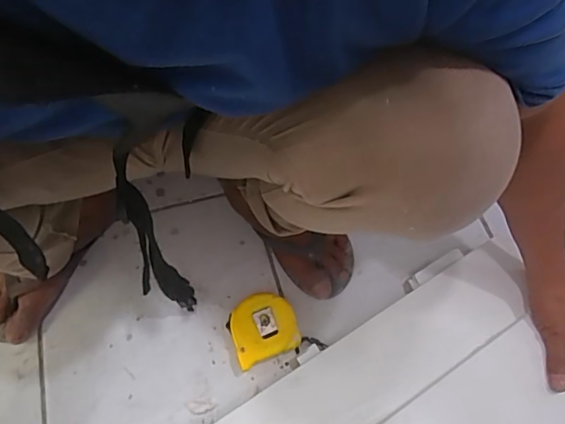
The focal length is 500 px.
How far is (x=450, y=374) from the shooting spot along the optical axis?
0.54 m

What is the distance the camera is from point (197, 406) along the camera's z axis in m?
0.56

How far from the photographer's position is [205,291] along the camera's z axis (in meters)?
0.63

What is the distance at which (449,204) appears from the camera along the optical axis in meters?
0.31

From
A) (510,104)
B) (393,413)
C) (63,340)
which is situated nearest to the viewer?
(510,104)

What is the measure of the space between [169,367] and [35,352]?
163 mm

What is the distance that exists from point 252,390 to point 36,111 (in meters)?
0.41

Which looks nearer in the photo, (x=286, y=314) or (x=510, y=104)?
(x=510, y=104)

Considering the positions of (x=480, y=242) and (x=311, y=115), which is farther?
(x=480, y=242)

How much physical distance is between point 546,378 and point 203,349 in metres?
0.39

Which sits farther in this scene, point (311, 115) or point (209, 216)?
point (209, 216)

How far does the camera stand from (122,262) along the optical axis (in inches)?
25.34

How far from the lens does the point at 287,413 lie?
536mm

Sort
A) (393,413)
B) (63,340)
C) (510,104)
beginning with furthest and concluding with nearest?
(63,340)
(393,413)
(510,104)

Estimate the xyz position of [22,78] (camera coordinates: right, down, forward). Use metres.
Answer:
(-0.118, -0.060, 0.224)

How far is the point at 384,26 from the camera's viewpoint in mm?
251

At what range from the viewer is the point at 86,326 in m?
0.60

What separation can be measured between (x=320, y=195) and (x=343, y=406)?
304 millimetres

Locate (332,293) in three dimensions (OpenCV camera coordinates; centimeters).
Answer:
(6.3, 10.2, 61.9)

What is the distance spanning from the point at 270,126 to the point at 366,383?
1.089 feet

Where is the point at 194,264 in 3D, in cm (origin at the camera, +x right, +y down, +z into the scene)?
(-11.5, 6.9, 65.1)

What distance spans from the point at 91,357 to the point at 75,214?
17.4 cm

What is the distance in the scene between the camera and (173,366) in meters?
0.59
